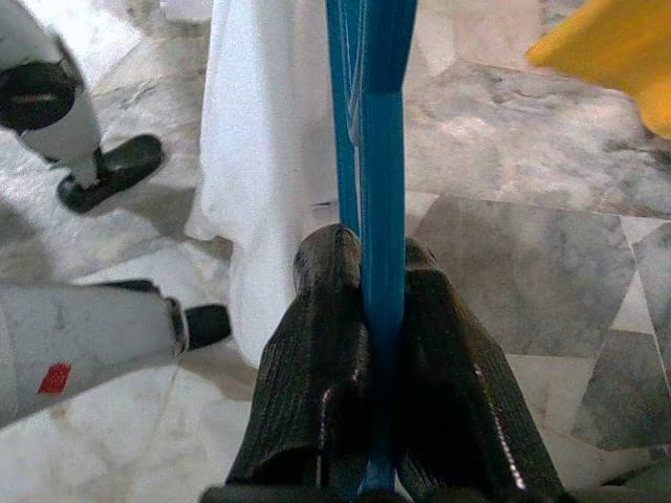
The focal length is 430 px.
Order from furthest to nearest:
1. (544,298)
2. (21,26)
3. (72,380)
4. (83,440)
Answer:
(544,298) > (83,440) > (21,26) > (72,380)

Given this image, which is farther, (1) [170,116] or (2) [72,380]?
(1) [170,116]

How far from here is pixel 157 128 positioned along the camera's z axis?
0.765 meters

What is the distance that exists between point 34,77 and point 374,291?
440 mm

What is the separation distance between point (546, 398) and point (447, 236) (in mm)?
367

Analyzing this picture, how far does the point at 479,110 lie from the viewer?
0.888 meters

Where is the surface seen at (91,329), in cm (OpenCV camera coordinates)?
(-15.9, 5.3, 27.2)

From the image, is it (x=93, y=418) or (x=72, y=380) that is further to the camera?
(x=93, y=418)

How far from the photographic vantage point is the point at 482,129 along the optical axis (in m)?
0.882

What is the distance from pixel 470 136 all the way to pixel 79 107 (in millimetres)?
703

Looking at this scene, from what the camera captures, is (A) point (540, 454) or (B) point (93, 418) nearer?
(A) point (540, 454)

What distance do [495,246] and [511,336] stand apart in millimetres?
178

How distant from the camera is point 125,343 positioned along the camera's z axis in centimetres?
29.9

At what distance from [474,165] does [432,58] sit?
0.246m

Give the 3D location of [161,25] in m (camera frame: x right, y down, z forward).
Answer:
(-0.333, -0.422, 0.799)

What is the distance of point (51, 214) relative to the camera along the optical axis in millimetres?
713

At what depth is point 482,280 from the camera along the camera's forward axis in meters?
0.830

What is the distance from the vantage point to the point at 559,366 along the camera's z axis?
2.720 feet

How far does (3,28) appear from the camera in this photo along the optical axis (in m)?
0.335

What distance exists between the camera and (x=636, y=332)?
2.848 ft

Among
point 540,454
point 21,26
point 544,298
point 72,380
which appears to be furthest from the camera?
point 544,298

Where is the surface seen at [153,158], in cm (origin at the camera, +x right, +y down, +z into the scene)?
(-31.8, -15.4, 73.0)

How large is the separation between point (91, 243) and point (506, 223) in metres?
0.774
